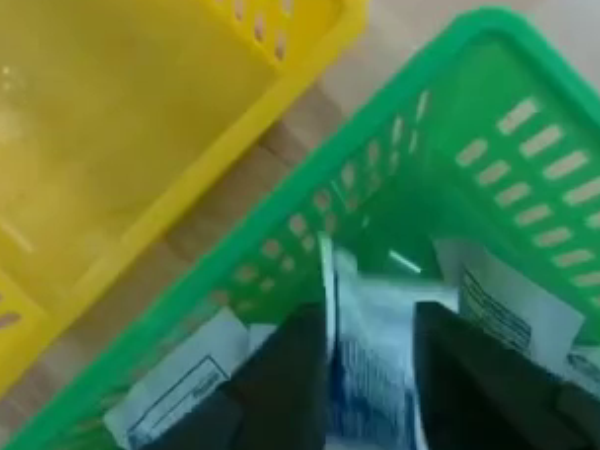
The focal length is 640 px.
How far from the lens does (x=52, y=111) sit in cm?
17.1

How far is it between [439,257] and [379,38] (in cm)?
6.2

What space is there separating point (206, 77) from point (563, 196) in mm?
94

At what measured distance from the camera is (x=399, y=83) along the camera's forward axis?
0.115 m

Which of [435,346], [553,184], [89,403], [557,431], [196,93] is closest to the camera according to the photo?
[557,431]

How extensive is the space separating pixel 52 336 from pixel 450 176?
0.340ft

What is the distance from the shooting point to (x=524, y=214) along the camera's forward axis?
0.157m

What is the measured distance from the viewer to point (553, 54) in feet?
0.377

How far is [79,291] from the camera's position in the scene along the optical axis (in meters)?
0.114

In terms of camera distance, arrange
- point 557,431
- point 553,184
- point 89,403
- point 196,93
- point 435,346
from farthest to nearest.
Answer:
point 196,93 → point 553,184 → point 89,403 → point 435,346 → point 557,431

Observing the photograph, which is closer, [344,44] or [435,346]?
[435,346]

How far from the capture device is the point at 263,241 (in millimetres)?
118

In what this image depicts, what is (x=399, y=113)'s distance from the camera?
0.395 ft

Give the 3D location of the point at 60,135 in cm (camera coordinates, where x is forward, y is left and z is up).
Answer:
(17.1, 6.3, 2.4)

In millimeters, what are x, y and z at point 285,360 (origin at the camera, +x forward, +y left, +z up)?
(83, 2, -17)

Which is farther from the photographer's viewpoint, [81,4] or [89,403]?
[81,4]

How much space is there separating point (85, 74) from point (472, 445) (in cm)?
13.8

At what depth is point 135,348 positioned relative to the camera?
0.113m

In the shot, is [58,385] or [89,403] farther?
[58,385]

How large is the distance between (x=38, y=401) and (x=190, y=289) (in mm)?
81

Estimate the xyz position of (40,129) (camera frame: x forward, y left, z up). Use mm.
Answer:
(171, 68, 25)

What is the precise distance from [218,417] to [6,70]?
139 mm

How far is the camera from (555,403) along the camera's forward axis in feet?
0.232
